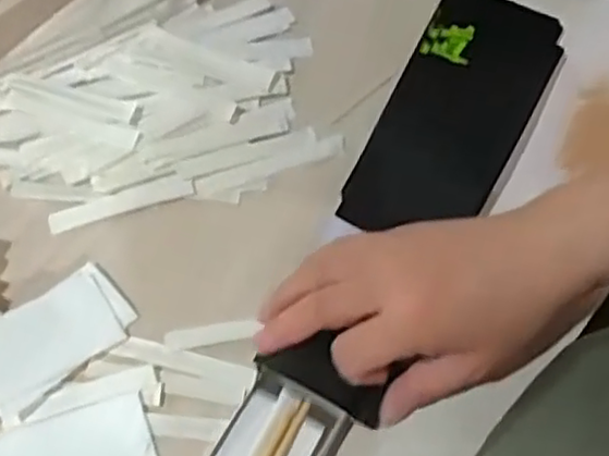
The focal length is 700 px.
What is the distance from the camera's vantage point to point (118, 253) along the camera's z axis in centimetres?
41.9

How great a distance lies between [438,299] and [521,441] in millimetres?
78

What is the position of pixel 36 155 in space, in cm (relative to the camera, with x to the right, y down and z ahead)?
(-16.8, -4.6, 43.0)

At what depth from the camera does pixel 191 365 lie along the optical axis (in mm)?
393

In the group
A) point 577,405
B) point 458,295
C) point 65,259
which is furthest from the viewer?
point 65,259

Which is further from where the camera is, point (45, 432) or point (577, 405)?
point (45, 432)

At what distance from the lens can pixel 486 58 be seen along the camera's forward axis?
0.50m

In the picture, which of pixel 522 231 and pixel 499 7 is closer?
pixel 522 231

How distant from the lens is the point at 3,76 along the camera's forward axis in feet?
1.48

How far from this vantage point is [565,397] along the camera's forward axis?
0.31m

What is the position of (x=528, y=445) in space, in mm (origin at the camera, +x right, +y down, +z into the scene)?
(95, 94, 305)

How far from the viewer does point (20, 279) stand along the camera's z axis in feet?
1.33

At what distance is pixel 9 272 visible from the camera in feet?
1.33

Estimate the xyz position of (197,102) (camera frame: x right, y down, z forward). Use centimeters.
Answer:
(-6.9, -7.8, 45.0)

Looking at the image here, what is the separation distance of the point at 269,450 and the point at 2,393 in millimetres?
151

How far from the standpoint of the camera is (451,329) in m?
0.35

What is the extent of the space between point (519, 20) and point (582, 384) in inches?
10.94

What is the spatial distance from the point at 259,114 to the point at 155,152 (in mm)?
72

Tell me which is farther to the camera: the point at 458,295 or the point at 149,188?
the point at 149,188

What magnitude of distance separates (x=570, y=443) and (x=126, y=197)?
277mm

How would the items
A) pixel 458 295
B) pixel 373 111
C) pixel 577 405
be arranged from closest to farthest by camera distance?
pixel 577 405, pixel 458 295, pixel 373 111

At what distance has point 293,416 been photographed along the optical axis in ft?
1.26

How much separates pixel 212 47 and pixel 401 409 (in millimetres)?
259
